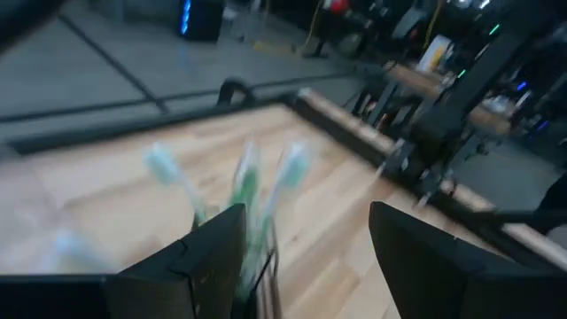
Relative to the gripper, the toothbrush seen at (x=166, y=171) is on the left.
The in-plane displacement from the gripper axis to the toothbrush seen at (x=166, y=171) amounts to 9.5 centimetres left and 2.0 centimetres down.
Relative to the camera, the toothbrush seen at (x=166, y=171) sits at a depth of 20.3 centimetres.
